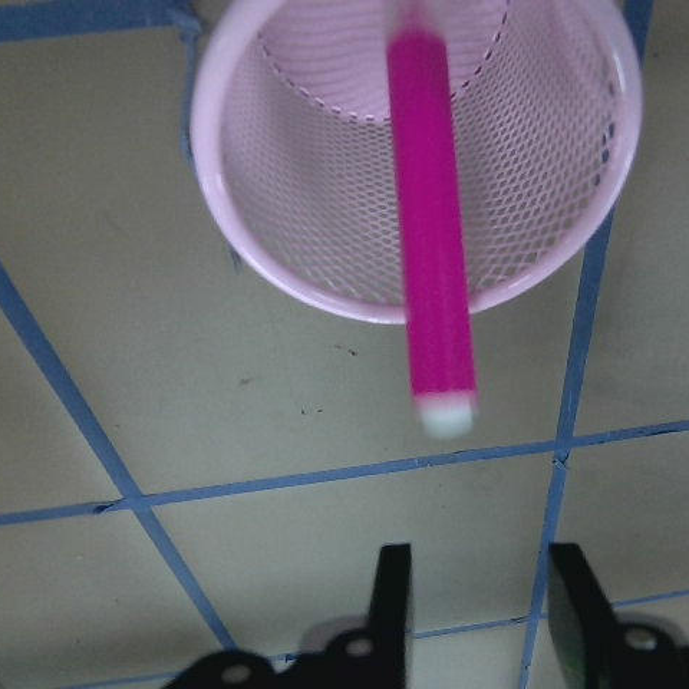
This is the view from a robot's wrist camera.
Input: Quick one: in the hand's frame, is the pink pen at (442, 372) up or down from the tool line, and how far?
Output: 52 millimetres up
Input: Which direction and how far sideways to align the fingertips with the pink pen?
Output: 9 millimetres to the left
